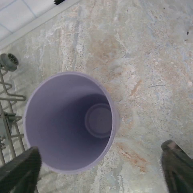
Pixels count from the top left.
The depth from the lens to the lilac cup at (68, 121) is 0.208 meters.
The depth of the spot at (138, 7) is 0.267 meters.
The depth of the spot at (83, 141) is 0.215 meters.
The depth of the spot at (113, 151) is 0.244 meters.
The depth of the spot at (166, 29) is 0.249 meters.
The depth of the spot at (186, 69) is 0.232 meters.
